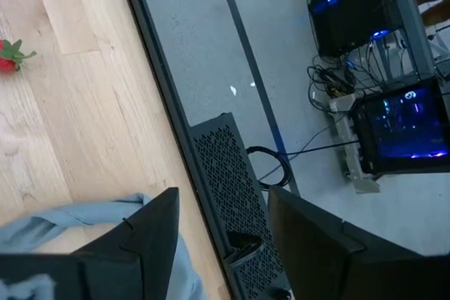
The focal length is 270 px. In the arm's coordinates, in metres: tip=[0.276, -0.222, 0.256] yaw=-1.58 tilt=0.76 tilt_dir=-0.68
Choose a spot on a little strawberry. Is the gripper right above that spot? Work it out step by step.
Little strawberry: pixel (0, 54)
Spot straight below the gripper: (98, 204)
Gap right in the image ≈ -0.114 m
Gap up in the image ≈ 0.151 m
Image right, in the arm's axes = (cos(yaw), sin(yaw)) = (cos(-1.58), sin(-1.58)) = (-0.009, -1.000)
Image up, in the arm's axes = (-sin(yaw), cos(yaw)) = (1.000, -0.009)
Move = gap right × image right + gap up × image up = -0.114 × (-0.009, -1.000) + 0.151 × (1.000, -0.009) = (0.152, 0.113) m
Target = tip + move = (0.276, -0.222) + (0.152, 0.113) = (0.428, -0.109) m
Length of the move = √(0.152² + 0.113²) = 0.189 m
Lined up (within 0.02 m)? 0.189 ≥ 0.02, so no
